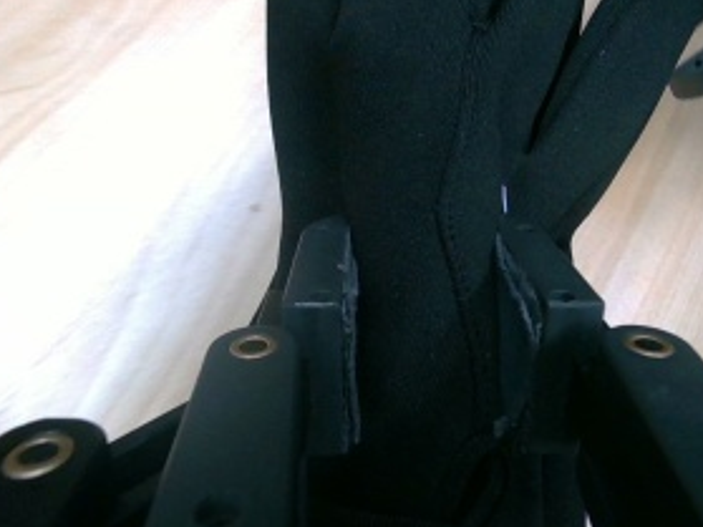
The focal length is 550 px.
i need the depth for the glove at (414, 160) Approx. 9.3 cm
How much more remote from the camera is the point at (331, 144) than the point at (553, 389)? Approx. 2.4 cm
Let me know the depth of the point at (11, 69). Approx. 25.3 cm
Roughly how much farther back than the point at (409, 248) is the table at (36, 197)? Approx. 14.2 cm
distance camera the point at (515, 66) Approx. 9.6 cm
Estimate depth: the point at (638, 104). Approx. 9.9 cm
